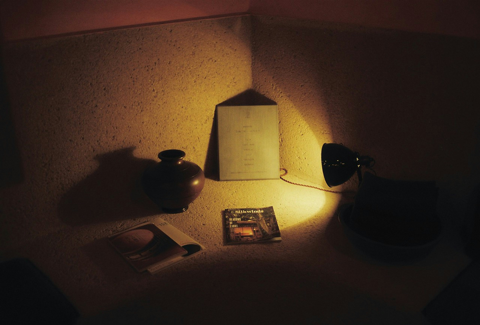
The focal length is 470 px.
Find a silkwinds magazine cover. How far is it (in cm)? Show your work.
Position in the image: (251, 225)
Endpoints: (225, 224), (278, 226)
Size in the image = sqrt((278 - 225)^2 + (226 - 224)^2) = 53 px
True size ≈ 20.1 cm
Depth = focal length * true size / size in the image = 470 * 20.1 / 53 = 178.2 cm
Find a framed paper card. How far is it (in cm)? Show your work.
Position in the image: (248, 142)
Endpoints: (246, 105), (250, 179)
Size in the image = sqrt((250 - 246)^2 + (179 - 105)^2) = 74 px
True size ≈ 33.9 cm
Depth = focal length * true size / size in the image = 470 * 33.9 / 74 = 215.3 cm
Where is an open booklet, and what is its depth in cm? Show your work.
Position in the image: (154, 245)
Endpoints: (109, 241), (204, 247)
Size in the image = sqrt((204 - 109)^2 + (247 - 241)^2) = 95 px
True size ≈ 33.9 cm
Depth = focal length * true size / size in the image = 470 * 33.9 / 95 = 167.7 cm
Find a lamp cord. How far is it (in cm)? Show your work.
Position in the image: (307, 186)
Endpoints: (280, 175), (352, 192)
Size in the image = sqrt((352 - 280)^2 + (192 - 175)^2) = 74 px
True size ≈ 31.8 cm
Depth = focal length * true size / size in the image = 470 * 31.8 / 74 = 202.0 cm
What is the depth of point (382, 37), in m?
1.729
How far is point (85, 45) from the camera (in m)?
1.707
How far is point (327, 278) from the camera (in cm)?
149.7
